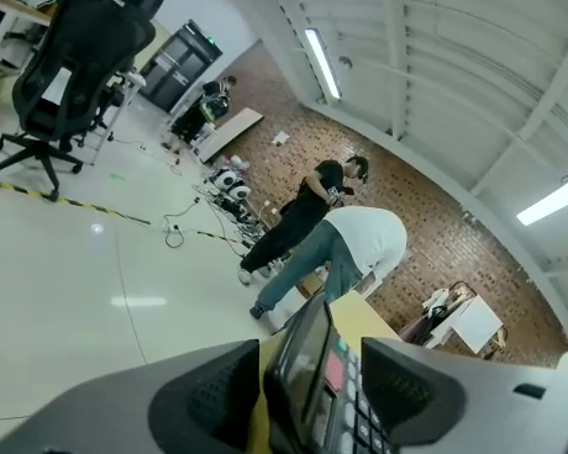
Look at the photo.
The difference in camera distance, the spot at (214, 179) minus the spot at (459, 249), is 1.5 meters.
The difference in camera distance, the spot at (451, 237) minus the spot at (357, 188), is -0.8 meters.
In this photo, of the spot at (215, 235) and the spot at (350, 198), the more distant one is the spot at (350, 198).
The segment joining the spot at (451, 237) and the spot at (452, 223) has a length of 0.2 meters.
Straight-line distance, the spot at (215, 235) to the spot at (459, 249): 3.1 meters.
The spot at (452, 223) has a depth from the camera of 2.0 meters.
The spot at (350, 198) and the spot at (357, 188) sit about 0.2 meters from each other.
